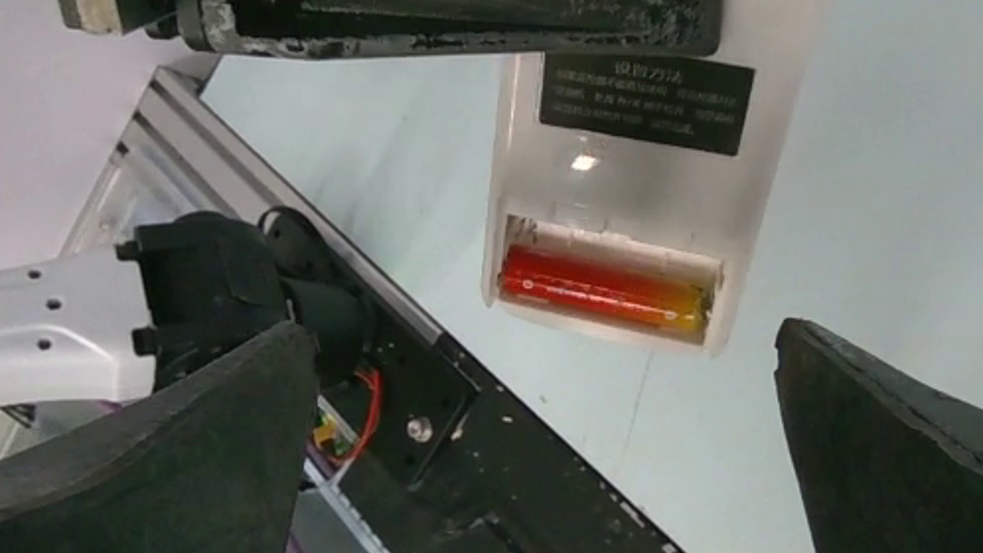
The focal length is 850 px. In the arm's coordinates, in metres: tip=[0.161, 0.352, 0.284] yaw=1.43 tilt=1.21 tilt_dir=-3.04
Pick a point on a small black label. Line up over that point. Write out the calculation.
Small black label: pixel (672, 101)
Going straight down, the gripper lands at: (880, 412)
Gap right in the image ≈ 0.023 m, after correcting for the viewing angle (in raw pixels, the point is left of the landing spot)
Gap up in the image ≈ 0.042 m
Image right, in the arm's axes = (cos(yaw), sin(yaw)) = (cos(1.43), sin(1.43)) = (0.140, 0.990)
Image up, in the arm's axes = (-sin(yaw), cos(yaw)) = (-0.990, 0.140)
Move = gap right · image right + gap up · image up = 0.023 · (0.140, 0.990) + 0.042 · (-0.990, 0.140) = (-0.038, 0.029) m
New position = tip + move = (0.161, 0.352) + (-0.038, 0.029) = (0.123, 0.381) m
Length of the move = √((-0.038)² + 0.029²) = 0.048 m
Lined up before moving (within 0.02 m)? 0.048 ≥ 0.02, so no
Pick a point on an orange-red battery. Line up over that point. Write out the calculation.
Orange-red battery: pixel (654, 301)
Going straight down, the gripper lands at: (880, 412)
Gap right in the image ≈ 0.005 m, after correcting for the viewing angle (in raw pixels, the point is left of the landing spot)
Gap up in the image ≈ 0.012 m
Image right, in the arm's axes = (cos(yaw), sin(yaw)) = (cos(1.43), sin(1.43)) = (0.140, 0.990)
Image up, in the arm's axes = (-sin(yaw), cos(yaw)) = (-0.990, 0.140)
Move = gap right · image right + gap up · image up = 0.005 · (0.140, 0.990) + 0.012 · (-0.990, 0.140) = (-0.011, 0.007) m
New position = tip + move = (0.161, 0.352) + (-0.011, 0.007) = (0.150, 0.359) m
Length of the move = √((-0.011)² + 0.007²) = 0.013 m
Lined up before moving (within 0.02 m)? 0.013 < 0.02, so yes
